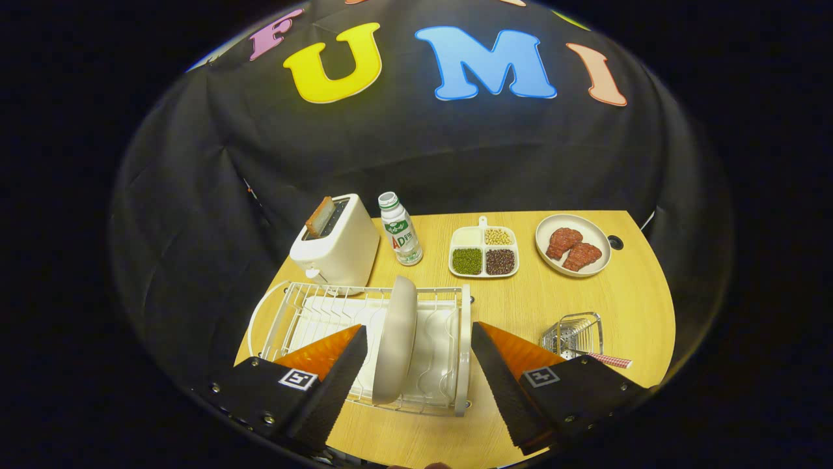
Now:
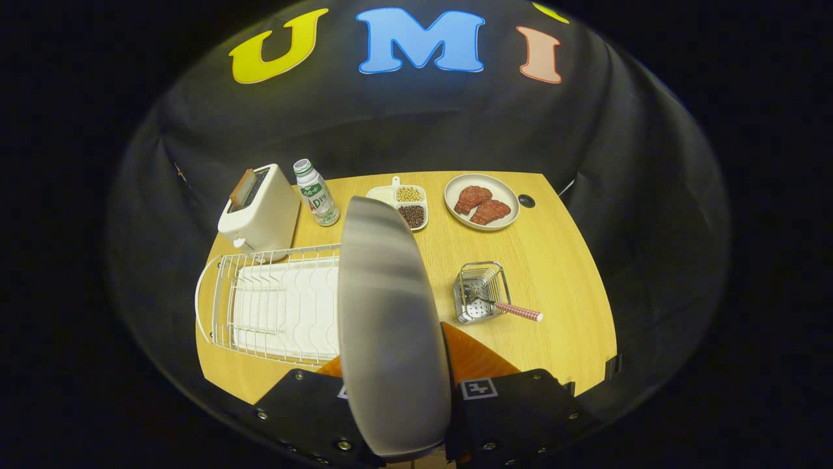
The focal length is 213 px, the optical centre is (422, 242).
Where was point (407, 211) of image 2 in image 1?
[496, 255]
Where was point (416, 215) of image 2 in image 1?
[506, 261]
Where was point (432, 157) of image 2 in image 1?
[518, 194]
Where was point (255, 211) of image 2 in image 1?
[334, 243]
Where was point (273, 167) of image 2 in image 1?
[353, 197]
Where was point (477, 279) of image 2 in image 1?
[567, 328]
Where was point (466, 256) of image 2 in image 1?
[557, 306]
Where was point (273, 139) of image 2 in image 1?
[351, 167]
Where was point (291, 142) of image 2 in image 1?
[370, 172]
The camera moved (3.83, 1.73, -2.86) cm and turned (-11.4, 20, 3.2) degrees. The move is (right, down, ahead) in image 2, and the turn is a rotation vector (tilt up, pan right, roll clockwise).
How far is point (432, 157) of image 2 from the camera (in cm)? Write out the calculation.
In image 1: (518, 194)
Lens distortion: too large to triangulate
Estimated depth: about 67.5 cm
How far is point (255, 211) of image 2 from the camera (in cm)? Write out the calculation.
In image 1: (334, 243)
Lens distortion: too large to triangulate
Estimated depth: about 31.6 cm
